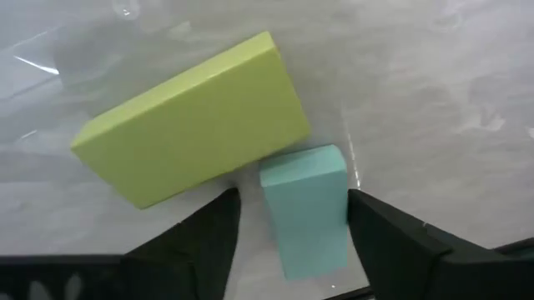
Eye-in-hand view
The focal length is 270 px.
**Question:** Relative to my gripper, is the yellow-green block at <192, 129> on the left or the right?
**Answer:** left

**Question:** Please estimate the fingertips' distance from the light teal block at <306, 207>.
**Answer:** roughly 1.7 centimeters

